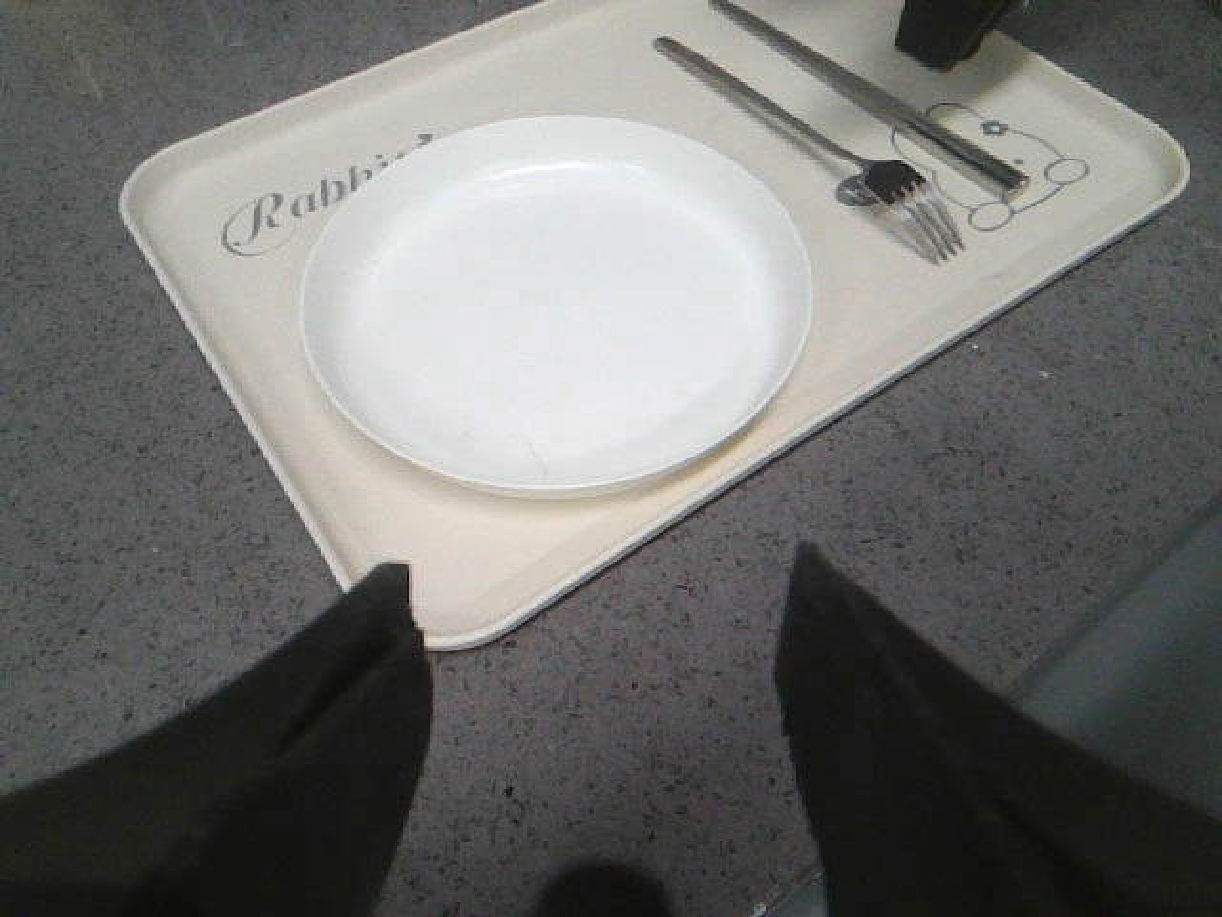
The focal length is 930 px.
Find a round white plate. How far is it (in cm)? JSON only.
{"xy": [554, 306], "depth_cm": 35.3}
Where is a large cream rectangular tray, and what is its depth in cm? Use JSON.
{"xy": [226, 211], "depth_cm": 38.9}
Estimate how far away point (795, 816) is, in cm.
24.9
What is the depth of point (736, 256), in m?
0.36
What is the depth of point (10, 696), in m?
0.27
